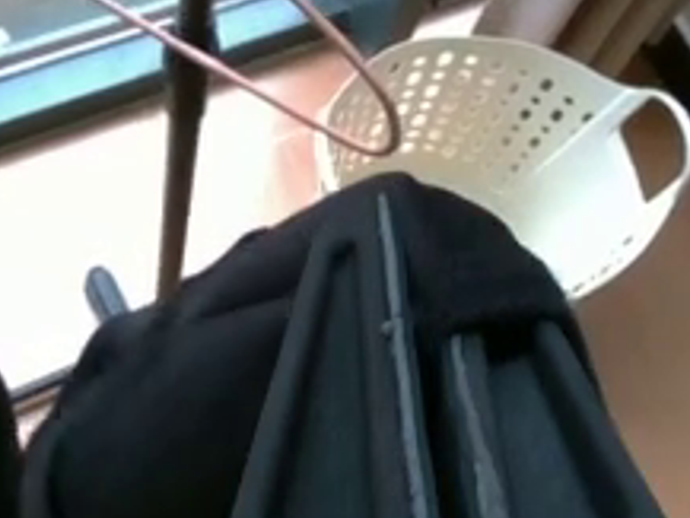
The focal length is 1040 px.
The estimated depth of point <453, 115> from the camera is 5 feet.
Point <96, 154> is at a depth of 5 feet.
From the lens, point <135, 217> is about 5 feet away.
The distance between the lens and point <519, 201> is 5 feet.
